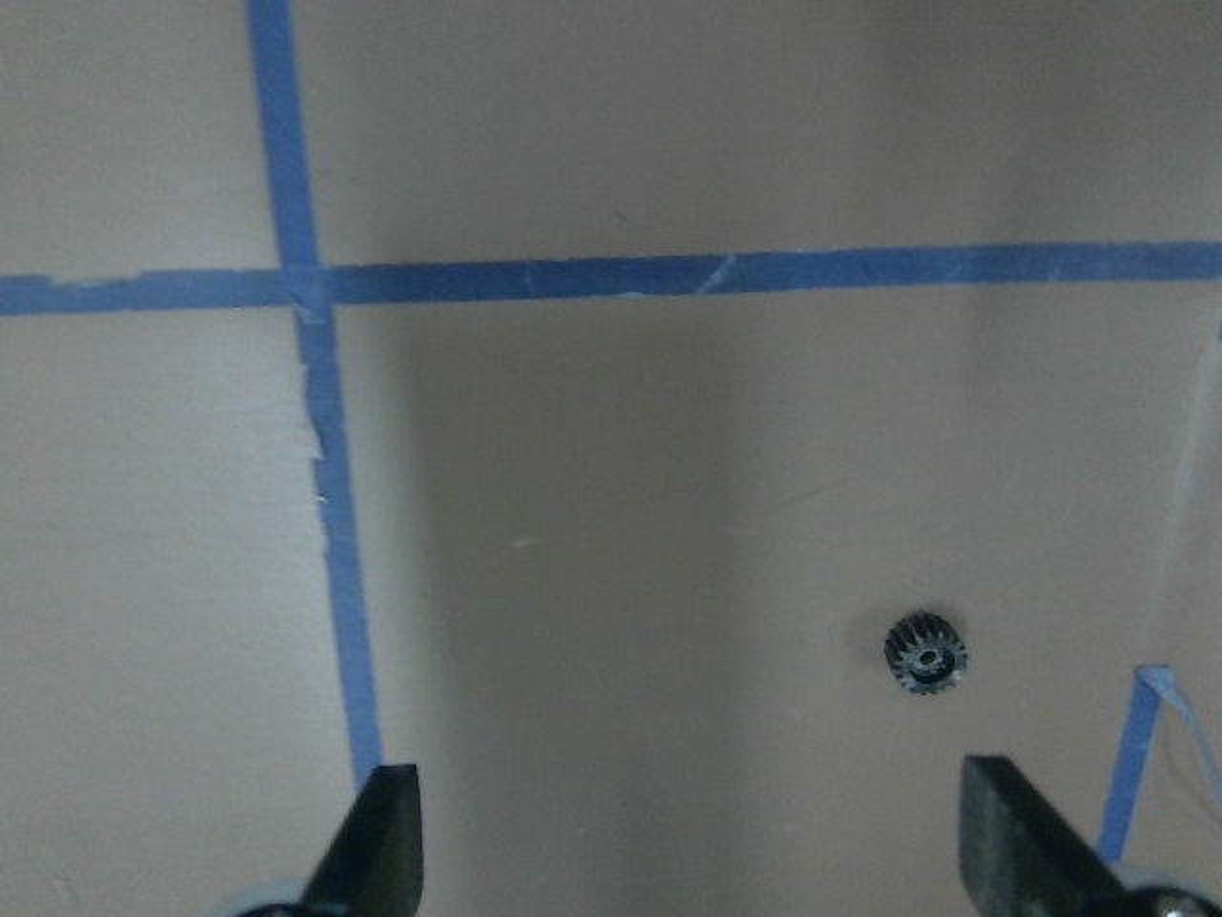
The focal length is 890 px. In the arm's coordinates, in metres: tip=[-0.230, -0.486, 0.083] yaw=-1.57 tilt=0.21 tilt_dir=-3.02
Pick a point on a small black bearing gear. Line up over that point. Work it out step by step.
Small black bearing gear: at (927, 654)
Where the gripper would land: (651, 554)
Error right in the image ≈ 0.082 m
Error up in the image ≈ -0.034 m
Image right, in the arm's axes = (cos(yaw), sin(yaw)) = (cos(-1.57), sin(-1.57)) = (0.001, -1.000)
Image up, in the arm's axes = (-sin(yaw), cos(yaw)) = (1.000, 0.001)
Move = error right * image right + error up * image up = 0.082 * (0.001, -1.000) + (-0.034) * (1.000, 0.001) = (-0.034, -0.082) m
Target = tip + move = (-0.230, -0.486) + (-0.034, -0.082) = (-0.264, -0.568) m
Length of the move = sqrt((-0.034)^2 + (-0.082)^2) = 0.089 m
Lined up before the move (within 0.02 m)? 0.089 >= 0.02, so no
